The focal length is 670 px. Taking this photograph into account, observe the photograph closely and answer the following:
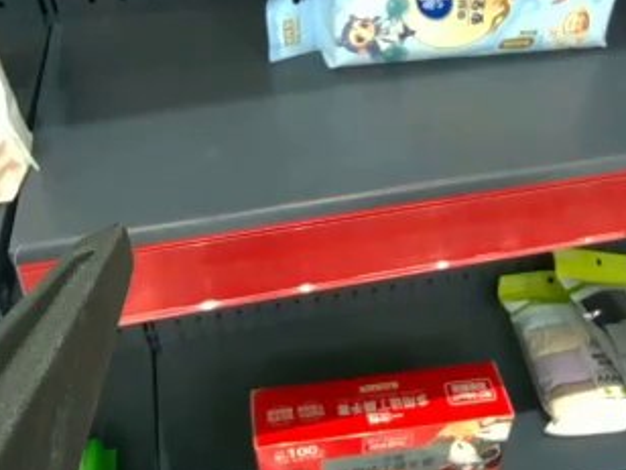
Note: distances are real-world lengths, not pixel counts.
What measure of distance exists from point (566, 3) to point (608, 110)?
0.302ft

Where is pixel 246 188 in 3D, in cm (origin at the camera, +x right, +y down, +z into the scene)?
(-3.6, -2.6, 37.4)

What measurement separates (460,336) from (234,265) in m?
0.538

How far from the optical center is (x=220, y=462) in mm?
718

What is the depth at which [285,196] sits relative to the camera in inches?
14.42

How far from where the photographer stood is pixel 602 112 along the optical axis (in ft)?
1.388

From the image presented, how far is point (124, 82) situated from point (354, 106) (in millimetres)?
171

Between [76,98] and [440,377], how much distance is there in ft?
1.311

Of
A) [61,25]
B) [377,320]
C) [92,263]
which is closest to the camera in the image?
[92,263]

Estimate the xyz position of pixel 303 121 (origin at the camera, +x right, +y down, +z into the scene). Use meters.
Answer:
(-0.006, -0.072, 0.433)

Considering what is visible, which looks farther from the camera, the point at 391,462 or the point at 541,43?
the point at 391,462

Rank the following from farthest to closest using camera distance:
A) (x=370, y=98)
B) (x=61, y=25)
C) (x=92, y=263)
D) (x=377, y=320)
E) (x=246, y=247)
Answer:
(x=377, y=320)
(x=61, y=25)
(x=370, y=98)
(x=246, y=247)
(x=92, y=263)

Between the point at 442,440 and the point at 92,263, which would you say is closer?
the point at 92,263

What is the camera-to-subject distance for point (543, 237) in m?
0.384

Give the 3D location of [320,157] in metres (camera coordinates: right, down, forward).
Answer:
(0.004, -0.045, 0.396)

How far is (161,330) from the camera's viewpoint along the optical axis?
850 millimetres

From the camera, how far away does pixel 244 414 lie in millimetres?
766

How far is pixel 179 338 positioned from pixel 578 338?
49.0 cm

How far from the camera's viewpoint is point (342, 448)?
600 millimetres

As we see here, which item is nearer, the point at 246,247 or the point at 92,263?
the point at 92,263

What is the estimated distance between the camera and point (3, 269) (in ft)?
1.177

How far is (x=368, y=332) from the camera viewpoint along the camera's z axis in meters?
0.846

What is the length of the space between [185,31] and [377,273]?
0.975 ft
